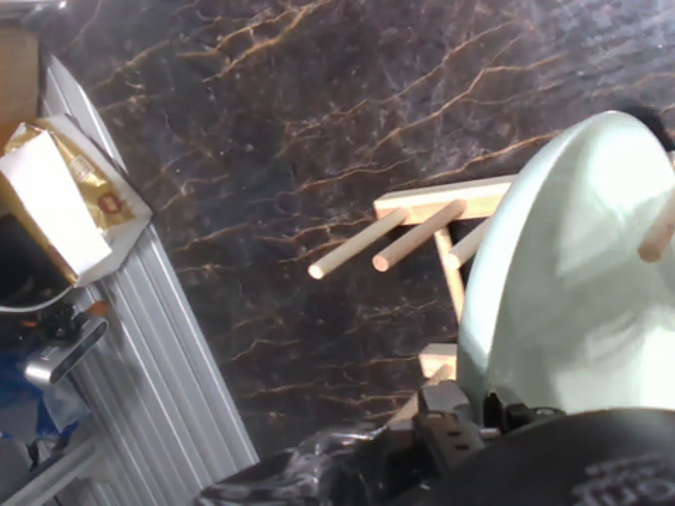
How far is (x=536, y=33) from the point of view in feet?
1.147

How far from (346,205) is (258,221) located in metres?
0.083

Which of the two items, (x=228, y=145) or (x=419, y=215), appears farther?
(x=228, y=145)

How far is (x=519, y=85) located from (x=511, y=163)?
0.153 ft

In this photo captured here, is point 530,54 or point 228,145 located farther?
point 228,145

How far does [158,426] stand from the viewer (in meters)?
0.677

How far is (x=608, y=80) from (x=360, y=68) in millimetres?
150

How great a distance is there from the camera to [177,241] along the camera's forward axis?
0.553 m

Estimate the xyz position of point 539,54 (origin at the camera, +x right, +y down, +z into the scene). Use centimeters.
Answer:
(11.2, -11.1, 35.3)

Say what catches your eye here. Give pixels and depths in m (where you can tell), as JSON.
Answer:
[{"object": "dish", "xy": [587, 267]}, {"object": "dark marbled mat", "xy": [319, 127], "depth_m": 0.440}, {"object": "ribbed worktop", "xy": [163, 367], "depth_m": 0.633}, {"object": "small carton", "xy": [59, 204], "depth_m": 0.523}]

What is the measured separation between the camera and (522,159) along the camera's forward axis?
37.9 centimetres

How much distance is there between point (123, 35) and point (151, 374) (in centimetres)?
32.7

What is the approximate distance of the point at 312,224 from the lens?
1.553ft

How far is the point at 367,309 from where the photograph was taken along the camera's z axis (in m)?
0.479

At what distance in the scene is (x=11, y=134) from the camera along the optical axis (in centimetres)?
55.8

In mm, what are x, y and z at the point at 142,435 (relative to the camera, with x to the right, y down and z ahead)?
(-211, 198, 699)

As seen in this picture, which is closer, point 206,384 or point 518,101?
point 518,101

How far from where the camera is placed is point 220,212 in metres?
0.516
